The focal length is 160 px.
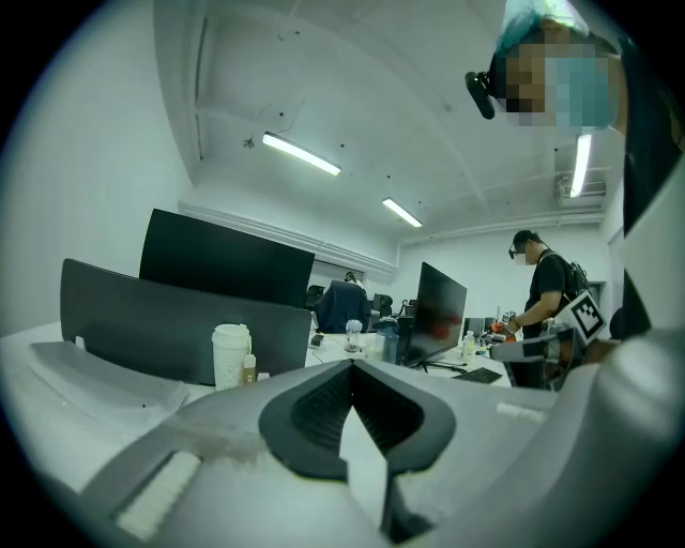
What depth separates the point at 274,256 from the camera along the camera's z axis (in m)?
0.55

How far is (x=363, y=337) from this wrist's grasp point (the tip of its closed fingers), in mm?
1086

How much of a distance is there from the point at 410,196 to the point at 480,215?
5.199 ft

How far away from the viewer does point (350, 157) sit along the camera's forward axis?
231.3cm

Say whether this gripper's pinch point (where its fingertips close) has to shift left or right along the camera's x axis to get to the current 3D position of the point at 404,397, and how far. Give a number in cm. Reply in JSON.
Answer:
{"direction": "right", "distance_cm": 1.8}

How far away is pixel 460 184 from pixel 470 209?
2.606 ft

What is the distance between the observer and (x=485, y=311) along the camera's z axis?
2268mm

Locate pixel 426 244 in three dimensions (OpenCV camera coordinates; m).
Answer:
(1.908, -0.734, 3.552)

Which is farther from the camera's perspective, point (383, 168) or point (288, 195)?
point (288, 195)

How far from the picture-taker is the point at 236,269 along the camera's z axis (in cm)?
47.6

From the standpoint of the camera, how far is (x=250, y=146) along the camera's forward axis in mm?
1733

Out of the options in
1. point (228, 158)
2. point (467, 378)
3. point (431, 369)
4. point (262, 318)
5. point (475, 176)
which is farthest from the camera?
point (228, 158)

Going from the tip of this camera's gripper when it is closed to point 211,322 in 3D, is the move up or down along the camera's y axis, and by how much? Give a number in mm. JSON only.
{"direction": "down", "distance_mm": 63}

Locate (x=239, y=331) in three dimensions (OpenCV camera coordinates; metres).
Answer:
(-0.239, 0.126, 0.315)

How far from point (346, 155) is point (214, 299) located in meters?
2.82

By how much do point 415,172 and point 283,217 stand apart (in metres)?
2.51

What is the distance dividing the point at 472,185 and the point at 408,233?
195.1 cm

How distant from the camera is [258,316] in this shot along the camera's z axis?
385 millimetres

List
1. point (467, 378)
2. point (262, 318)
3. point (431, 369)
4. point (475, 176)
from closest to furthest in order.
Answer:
point (262, 318) → point (467, 378) → point (431, 369) → point (475, 176)

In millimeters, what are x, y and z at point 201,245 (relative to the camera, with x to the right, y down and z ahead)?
(-453, -94, 406)

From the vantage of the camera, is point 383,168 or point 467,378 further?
point 383,168

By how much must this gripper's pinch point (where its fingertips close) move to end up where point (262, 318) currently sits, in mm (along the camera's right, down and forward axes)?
(-226, 60, 281)

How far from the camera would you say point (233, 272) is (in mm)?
472

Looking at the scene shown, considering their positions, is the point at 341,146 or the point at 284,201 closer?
the point at 341,146

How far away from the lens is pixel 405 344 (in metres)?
0.61

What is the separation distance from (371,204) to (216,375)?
3.66 m

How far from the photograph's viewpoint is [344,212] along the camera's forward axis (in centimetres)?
349.8
